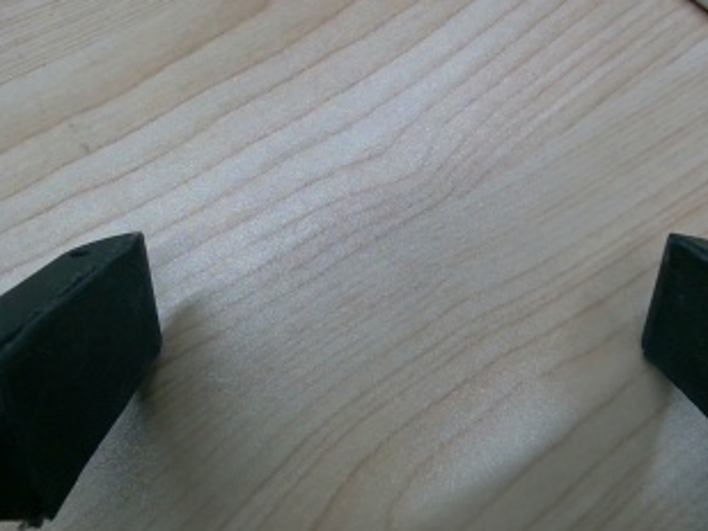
Depth reading at point (491, 69) (inches)?
4.7 inches from the camera.
Of point (601, 326) and point (553, 76), which is a longer way from the camera?
Point (553, 76), it's more distant.
distance from camera to point (486, 360) (inches)?
Around 3.7 inches.
Range to point (686, 106) (inches)?
About 4.5 inches.
